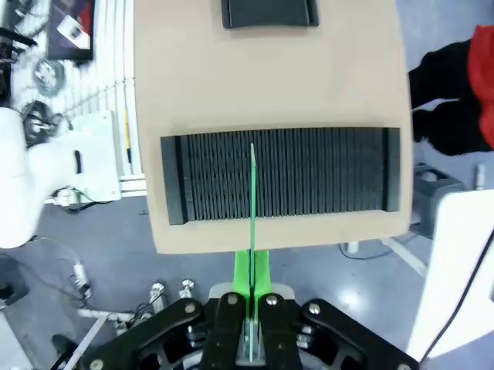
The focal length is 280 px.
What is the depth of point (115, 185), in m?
0.699
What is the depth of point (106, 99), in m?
0.663
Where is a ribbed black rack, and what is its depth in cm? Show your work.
Position in the image: (324, 173)
Edge pixels: (279, 128), (285, 216)
Span in pixels = sqrt((285 - 279)^2 + (216 - 128)^2) = 88 px
Real span ≈ 17.7 cm
Depth = focal length * real span / span in pixels = 280 * 17.7 / 88 = 56.3 cm
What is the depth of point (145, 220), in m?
1.533
